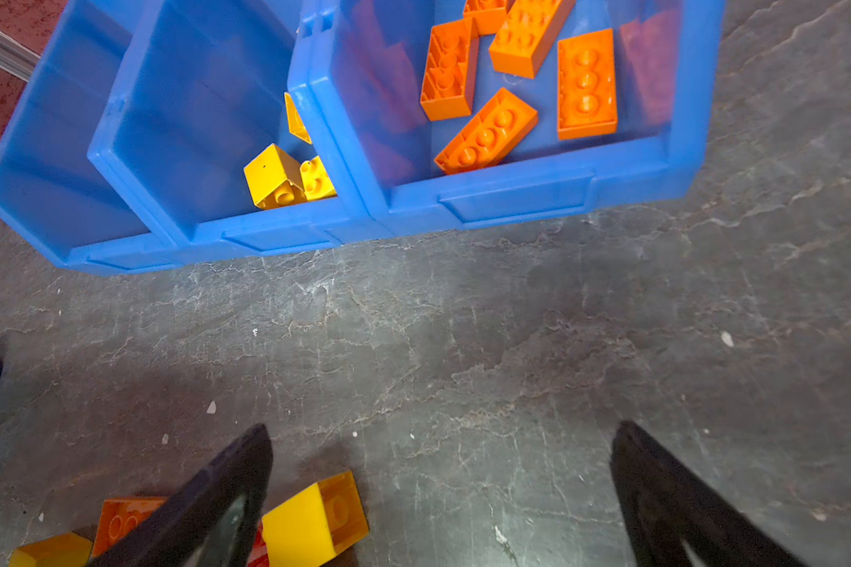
Switching this landscape shot to portrait by rotating it 90 degrees to the left, is the oblong orange lego near (586,68) above or below the yellow brick near (316,524)?
Answer: Above.
Which way does the yellow brick near (316,524) slide in the picture if it's pulled toward the oblong orange lego near (586,68), right or left?
Answer: Right.
